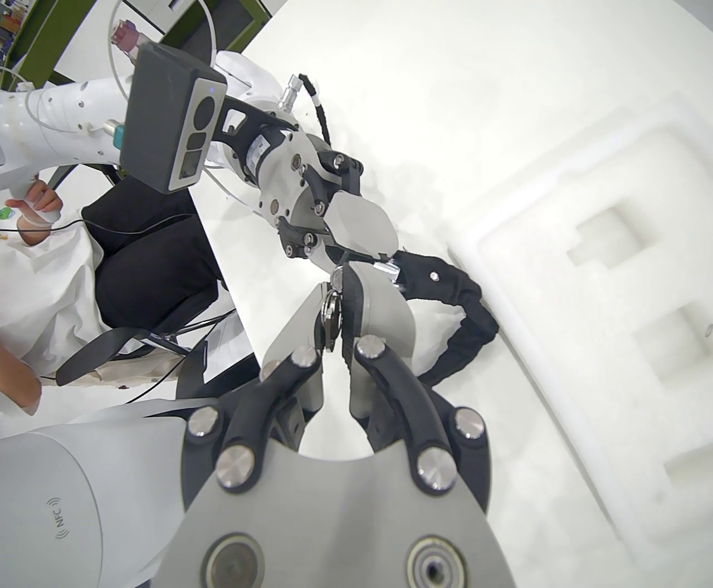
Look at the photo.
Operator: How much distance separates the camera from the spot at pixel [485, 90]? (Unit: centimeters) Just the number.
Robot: 25.8
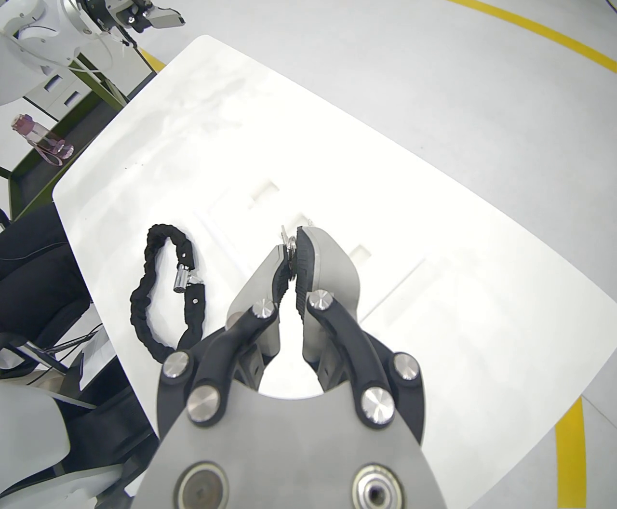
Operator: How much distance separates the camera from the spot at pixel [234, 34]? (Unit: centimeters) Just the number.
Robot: 157.6
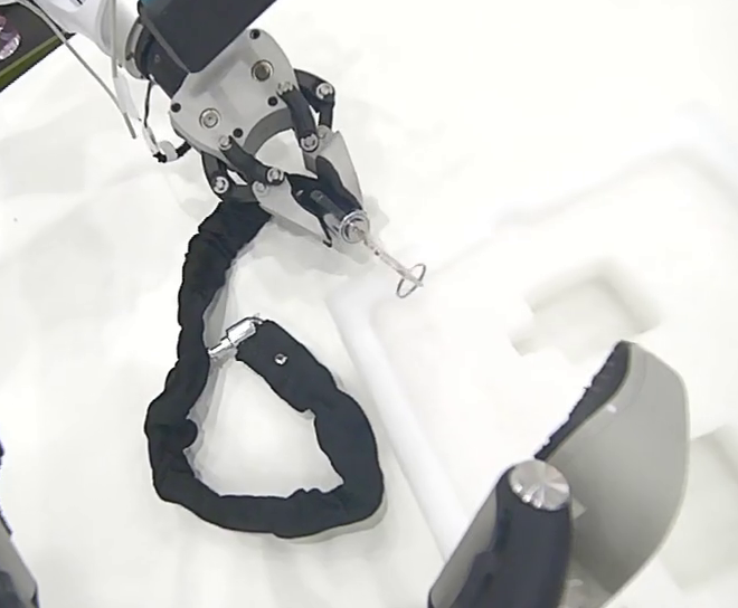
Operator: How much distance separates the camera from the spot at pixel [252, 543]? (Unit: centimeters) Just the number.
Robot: 28.8
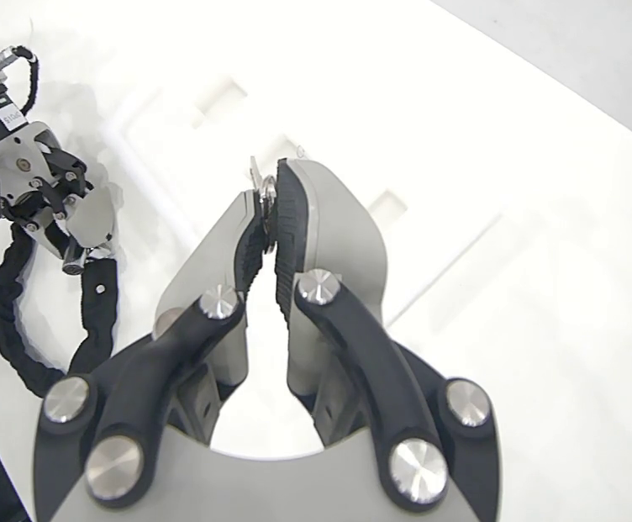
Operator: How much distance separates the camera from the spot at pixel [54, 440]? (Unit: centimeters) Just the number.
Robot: 6.7
